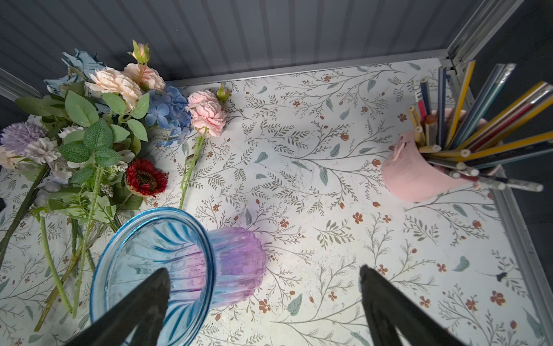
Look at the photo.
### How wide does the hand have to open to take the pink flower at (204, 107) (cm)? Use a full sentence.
The true width of the pink flower at (204, 107) is 6.8 cm.

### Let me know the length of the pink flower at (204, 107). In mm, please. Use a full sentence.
In the real world, the longest dimension of the pink flower at (204, 107) is about 99 mm.

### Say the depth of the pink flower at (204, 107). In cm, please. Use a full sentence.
In camera coordinates, the pink flower at (204, 107) has a depth of 37.7 cm.

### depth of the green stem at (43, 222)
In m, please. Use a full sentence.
The green stem at (43, 222) is at a depth of 0.408 m.

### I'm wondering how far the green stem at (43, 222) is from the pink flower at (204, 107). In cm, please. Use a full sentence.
The vector from the pink flower at (204, 107) to the green stem at (43, 222) has a length of 41.5 cm.

